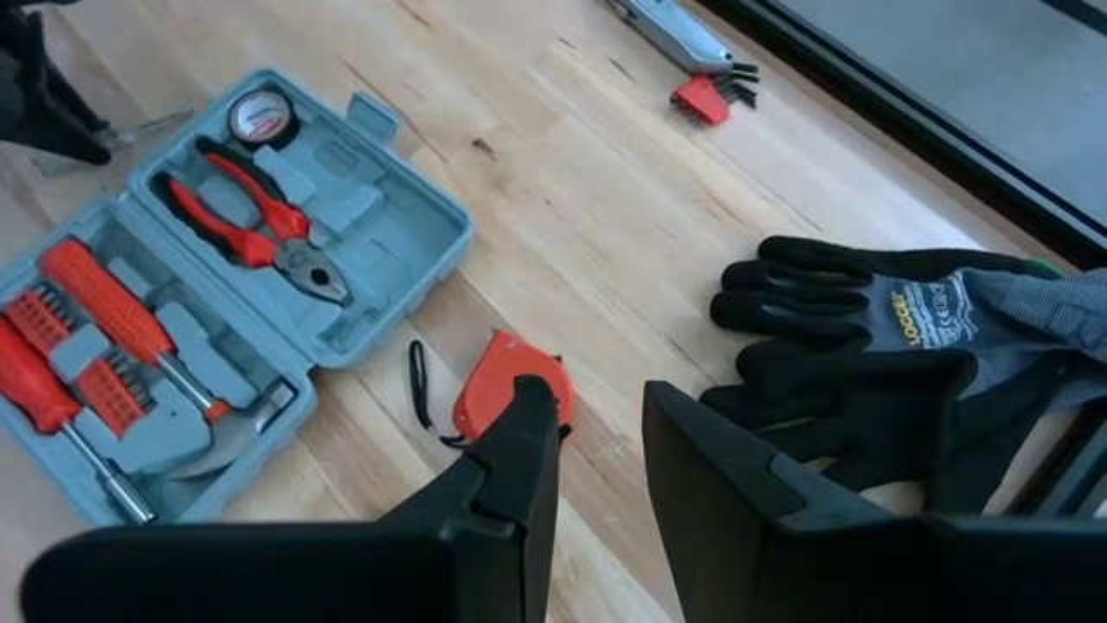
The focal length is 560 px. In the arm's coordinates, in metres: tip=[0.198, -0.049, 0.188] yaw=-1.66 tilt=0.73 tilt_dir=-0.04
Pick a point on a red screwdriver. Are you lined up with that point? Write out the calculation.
Red screwdriver: pixel (31, 388)
Spot straight below the gripper: (588, 486)
Offset right in the picture ≈ -0.305 m
Offset up in the picture ≈ 0.049 m
Picture right, in the arm's axes = (cos(yaw), sin(yaw)) = (cos(-1.66), sin(-1.66)) = (-0.089, -0.996)
Picture up, in the arm's axes = (-sin(yaw), cos(yaw)) = (0.996, -0.089)
Move = offset right × picture right + offset up × picture up = -0.305 × (-0.089, -0.996) + 0.049 × (0.996, -0.089) = (0.076, 0.299) m
Goal = tip + move = (0.198, -0.049) + (0.076, 0.299) = (0.274, 0.250) m
Distance to move = √(0.076² + 0.299²) = 0.309 m
Lined up (within 0.02 m)? 0.309 ≥ 0.02, so no
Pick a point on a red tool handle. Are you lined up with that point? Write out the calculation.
Red tool handle: pixel (125, 319)
Spot straight below the gripper: (588, 486)
Offset right in the picture ≈ -0.265 m
Offset up in the picture ≈ 0.090 m
Picture right, in the arm's axes = (cos(yaw), sin(yaw)) = (cos(-1.66), sin(-1.66)) = (-0.089, -0.996)
Picture up, in the arm's axes = (-sin(yaw), cos(yaw)) = (0.996, -0.089)
Move = offset right × picture right + offset up × picture up = -0.265 × (-0.089, -0.996) + 0.090 × (0.996, -0.089) = (0.113, 0.256) m
Goal = tip + move = (0.198, -0.049) + (0.113, 0.256) = (0.311, 0.207) m
Distance to move = √(0.113² + 0.256²) = 0.280 m
Lined up (within 0.02 m)? 0.280 ≥ 0.02, so no
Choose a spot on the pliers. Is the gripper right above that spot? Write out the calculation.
Pliers: pixel (289, 253)
Spot straight below the gripper: (588, 486)
Offset right in the picture ≈ -0.176 m
Offset up in the picture ≈ 0.132 m
Picture right, in the arm's axes = (cos(yaw), sin(yaw)) = (cos(-1.66), sin(-1.66)) = (-0.089, -0.996)
Picture up, in the arm's axes = (-sin(yaw), cos(yaw)) = (0.996, -0.089)
Move = offset right × picture right + offset up × picture up = -0.176 × (-0.089, -0.996) + 0.132 × (0.996, -0.089) = (0.147, 0.164) m
Goal = tip + move = (0.198, -0.049) + (0.147, 0.164) = (0.345, 0.115) m
Distance to move = √(0.147² + 0.164²) = 0.220 m
Lined up (within 0.02 m)? 0.220 ≥ 0.02, so no
